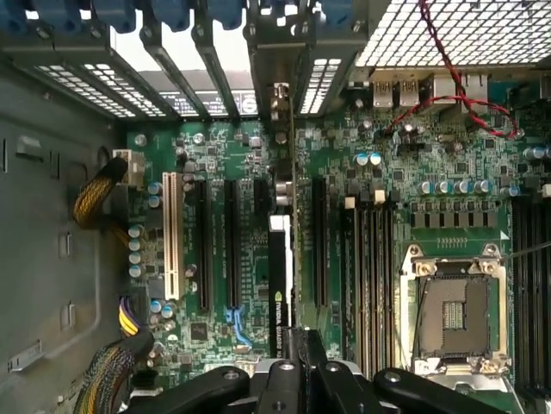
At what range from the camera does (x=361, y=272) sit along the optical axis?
240 millimetres

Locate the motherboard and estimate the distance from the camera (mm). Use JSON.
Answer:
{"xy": [215, 164], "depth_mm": 242}

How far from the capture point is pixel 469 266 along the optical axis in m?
0.239

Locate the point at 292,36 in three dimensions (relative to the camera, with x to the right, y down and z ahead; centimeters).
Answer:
(0.7, -6.9, 13.3)

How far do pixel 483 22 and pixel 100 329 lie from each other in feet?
0.881

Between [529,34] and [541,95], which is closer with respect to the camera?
[529,34]

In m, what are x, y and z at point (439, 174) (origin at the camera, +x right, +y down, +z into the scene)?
(0.118, -0.026, 0.242)

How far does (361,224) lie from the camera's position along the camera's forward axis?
235 mm

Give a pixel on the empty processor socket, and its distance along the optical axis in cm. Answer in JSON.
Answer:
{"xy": [453, 314], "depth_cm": 24.0}

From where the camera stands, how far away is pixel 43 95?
165 mm

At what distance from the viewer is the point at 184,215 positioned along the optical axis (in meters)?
0.240

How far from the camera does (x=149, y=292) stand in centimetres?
23.7

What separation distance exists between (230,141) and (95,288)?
0.427 ft

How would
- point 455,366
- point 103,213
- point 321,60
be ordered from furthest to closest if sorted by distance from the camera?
1. point 455,366
2. point 103,213
3. point 321,60

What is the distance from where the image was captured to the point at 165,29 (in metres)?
0.128

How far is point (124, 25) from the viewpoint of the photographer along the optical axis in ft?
0.411

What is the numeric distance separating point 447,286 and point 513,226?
6.5 centimetres

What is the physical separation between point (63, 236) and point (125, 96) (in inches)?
3.28

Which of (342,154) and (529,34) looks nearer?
(529,34)

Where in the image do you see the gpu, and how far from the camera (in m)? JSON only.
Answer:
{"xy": [281, 284], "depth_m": 0.173}
